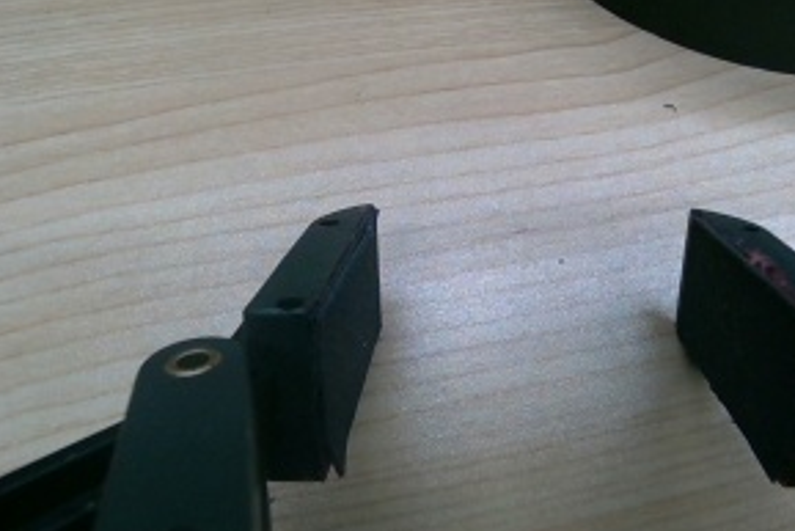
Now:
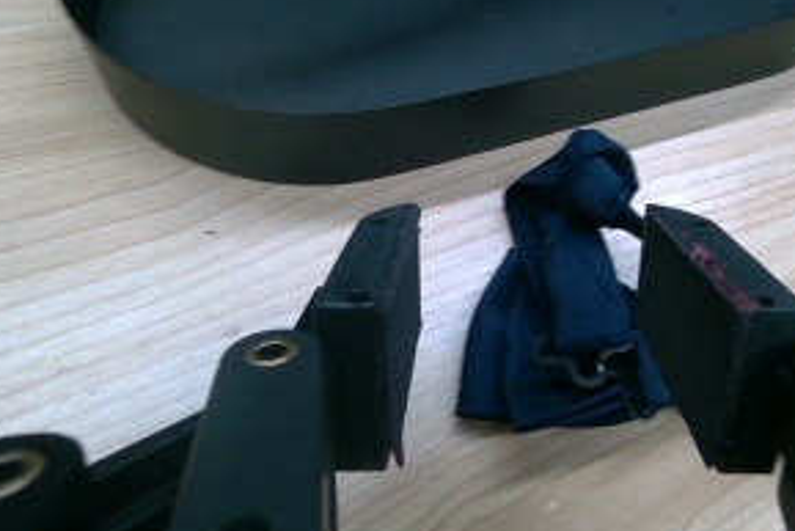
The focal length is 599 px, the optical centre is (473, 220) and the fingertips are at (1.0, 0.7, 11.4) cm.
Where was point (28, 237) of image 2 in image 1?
[470, 80]
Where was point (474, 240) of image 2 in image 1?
out of view
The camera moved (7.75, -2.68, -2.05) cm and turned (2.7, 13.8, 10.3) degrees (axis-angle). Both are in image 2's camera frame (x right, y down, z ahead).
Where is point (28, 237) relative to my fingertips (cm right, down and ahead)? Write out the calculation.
Match in image 1: (470, 80)
Lens distortion: small
Without the rotation = (470, 80) rotated by (-2.7, -13.8, -10.3) degrees = (301, 121)
Parallax in x = 301 - 28 = 273 px
Pixels from centre = 301 - 473 = -172 px
Depth = (focal length * move right - pixels from centre * move ahead) / parallax = (599 * 7.75 - (-172) * (-2.05)) / 273 = (4642.25 - 352.6) / 273 = 4289.65 / 273 = 15.7 cm
Right of the camera = (x - centre x) * depth / focal length = (28 - 473) * 15.7 / 599 = -11.7 cm
Down from the camera = (y - centre y) * depth / focal length = (237 - 220) * 15.7 / 599 = 0.4 cm
From the fingertips = (right, down, depth) - fingertips = (-11.7, 0.4, 15.7) - (1.0, 0.7, 11.4) = (-12.7, -0.3, 4.3) cm
Between the fingers? no
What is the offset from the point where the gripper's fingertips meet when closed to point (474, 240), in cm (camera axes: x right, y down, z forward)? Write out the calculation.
Match in image 1: out of view, so can't triangulate
Estimated depth ≈ 17.0 cm
Right of the camera = (x - centre x) * depth / focal length = (474 - 473) * 17.0 / 599 = 0.0 cm
Down from the camera = (y - centre y) * depth / focal length = (240 - 220) * 17.0 / 599 = 0.6 cm
From the fingertips = (right, down, depth) - fingertips = (0.0, 0.6, 17.0) - (1.0, 0.7, 11.4) = (-1.0, -0.1, 5.6) cm
Between the fingers? no
